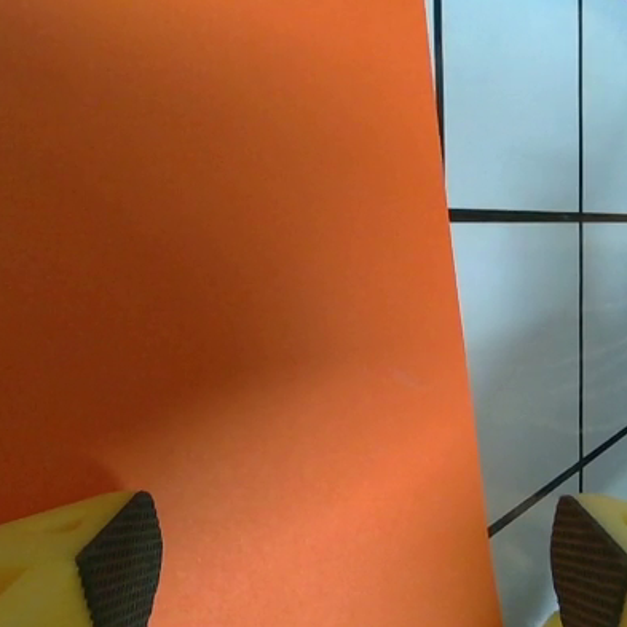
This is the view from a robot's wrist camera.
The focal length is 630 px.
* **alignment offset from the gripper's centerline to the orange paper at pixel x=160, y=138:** 3.1 cm left, then 5.0 cm up
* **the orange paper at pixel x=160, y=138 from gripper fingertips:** 6.6 cm
